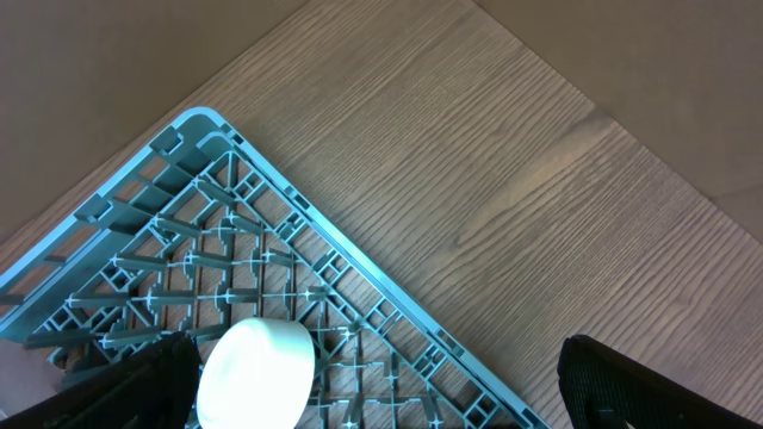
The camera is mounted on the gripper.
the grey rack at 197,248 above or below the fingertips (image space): Above.
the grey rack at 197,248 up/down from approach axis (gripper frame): 15.5 cm down.
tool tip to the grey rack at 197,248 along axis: 32.1 cm.
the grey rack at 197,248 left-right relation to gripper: Left.
